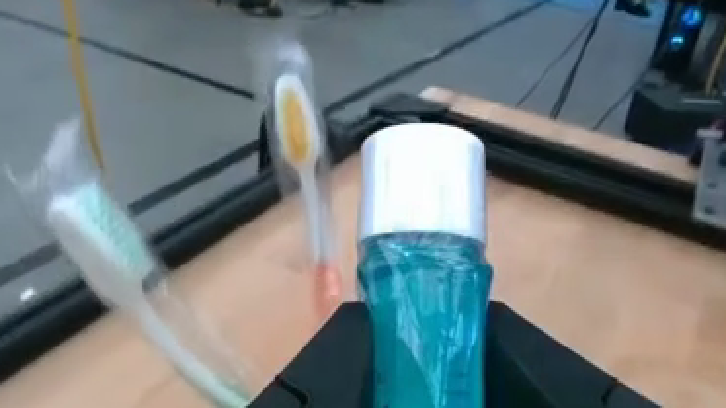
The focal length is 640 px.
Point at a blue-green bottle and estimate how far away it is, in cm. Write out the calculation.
Location: (424, 270)
Edge pixels: (373, 341), (483, 341)
Apparent span = 483 - 373 = 110 px
True span ≈ 1.6 cm
Depth = focal length · true span / apparent span = 640 · 1.6 / 110 = 9.3 cm
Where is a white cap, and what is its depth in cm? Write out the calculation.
Location: (424, 159)
Edge pixels: (364, 180), (485, 182)
Apparent span = √((485 - 364)² + (182 - 180)²) = 121 px
True span ≈ 2.0 cm
Depth = focal length · true span / apparent span = 640 · 2.0 / 121 = 10.6 cm
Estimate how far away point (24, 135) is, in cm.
230.2
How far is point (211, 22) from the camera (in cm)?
376.9
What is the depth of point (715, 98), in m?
2.739
